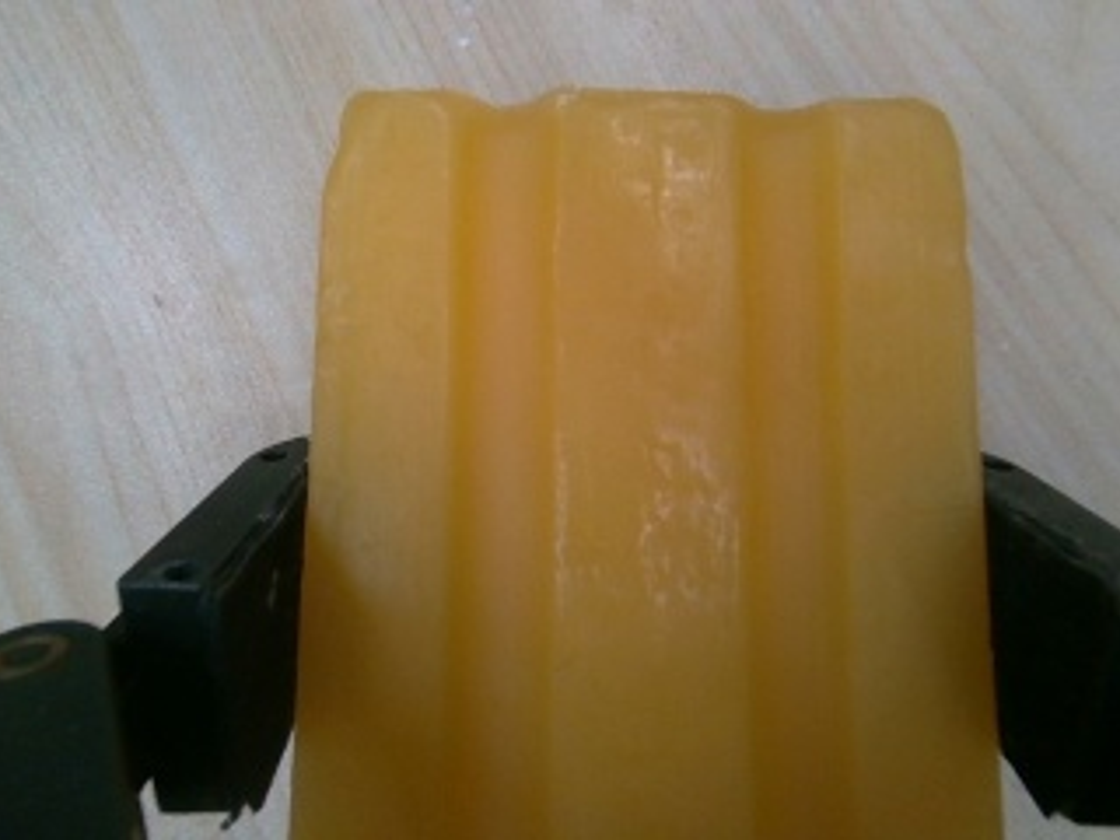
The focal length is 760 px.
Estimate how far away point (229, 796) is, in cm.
6.9
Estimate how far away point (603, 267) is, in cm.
7.9
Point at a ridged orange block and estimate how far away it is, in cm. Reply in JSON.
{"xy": [645, 642], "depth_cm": 7.4}
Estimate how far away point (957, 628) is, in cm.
7.6
